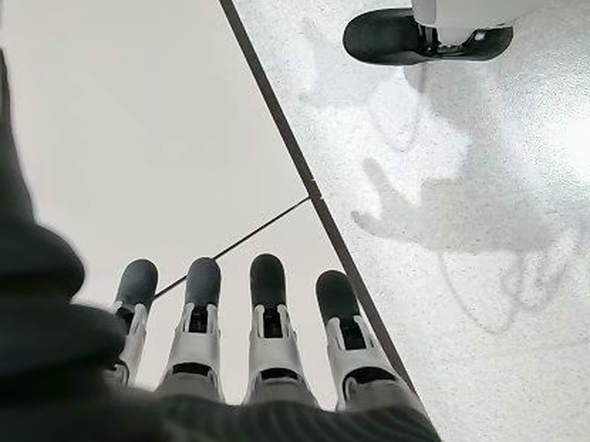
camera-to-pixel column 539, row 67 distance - 22.1 in
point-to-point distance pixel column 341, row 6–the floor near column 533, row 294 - 17.4 in
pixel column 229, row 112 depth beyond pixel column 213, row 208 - 3.1 in
